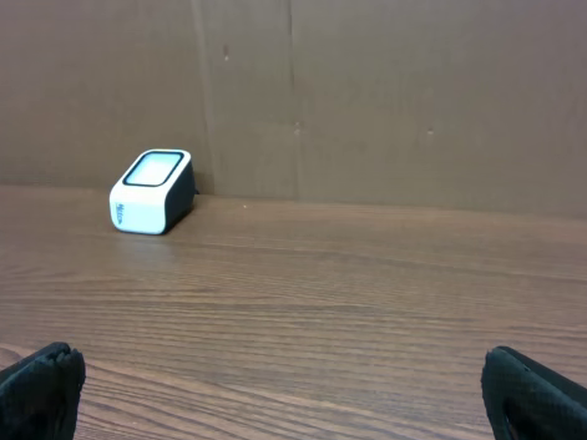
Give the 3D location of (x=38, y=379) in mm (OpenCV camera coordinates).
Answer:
(-48, 30, 75)

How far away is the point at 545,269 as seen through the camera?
450 mm

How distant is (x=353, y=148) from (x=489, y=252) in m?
0.237

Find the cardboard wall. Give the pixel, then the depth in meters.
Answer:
[458,96], 0.536 meters

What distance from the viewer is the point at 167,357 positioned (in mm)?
354

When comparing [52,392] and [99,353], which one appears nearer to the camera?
[52,392]

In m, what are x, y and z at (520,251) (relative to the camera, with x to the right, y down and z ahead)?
(0.274, 0.038, 0.487)

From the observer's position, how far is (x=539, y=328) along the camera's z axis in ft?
1.202

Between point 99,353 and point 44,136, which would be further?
point 44,136

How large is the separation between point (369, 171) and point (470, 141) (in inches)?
5.70

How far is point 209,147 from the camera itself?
66.4cm

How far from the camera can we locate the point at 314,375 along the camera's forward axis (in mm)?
329

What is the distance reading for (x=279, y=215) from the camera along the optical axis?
609 mm

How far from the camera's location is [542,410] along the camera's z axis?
0.251 ft

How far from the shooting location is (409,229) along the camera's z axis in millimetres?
548

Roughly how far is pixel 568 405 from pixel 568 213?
59.9cm

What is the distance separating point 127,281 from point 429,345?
333mm

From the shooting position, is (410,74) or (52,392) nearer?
(52,392)
